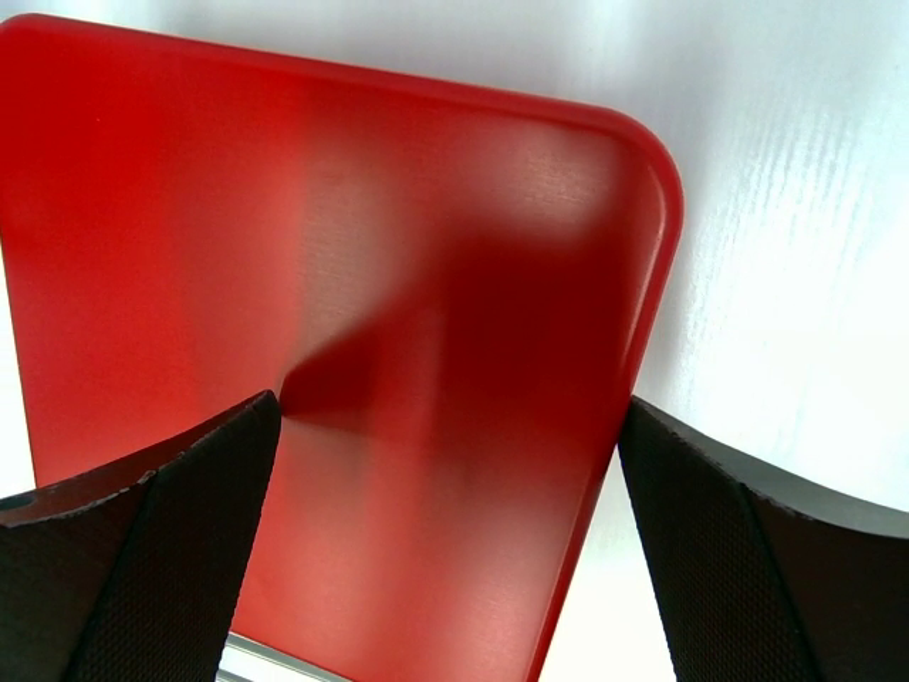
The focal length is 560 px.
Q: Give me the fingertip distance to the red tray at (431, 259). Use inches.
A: 1.7 inches
